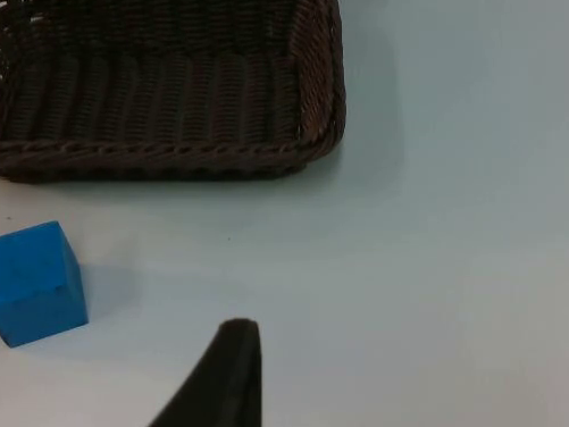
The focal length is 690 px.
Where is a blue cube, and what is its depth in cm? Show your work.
Location: (30, 282)
Edges: (14, 231), (44, 337)
Size in the image = √((44 - 14)² + (337 - 231)²) = 110 px
Physical size ≈ 6.9 cm
Depth = focal length × physical size / size in the image = 690 × 6.9 / 110 = 43.3 cm
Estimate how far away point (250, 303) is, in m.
0.445
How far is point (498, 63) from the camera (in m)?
0.586
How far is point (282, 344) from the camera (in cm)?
42.5
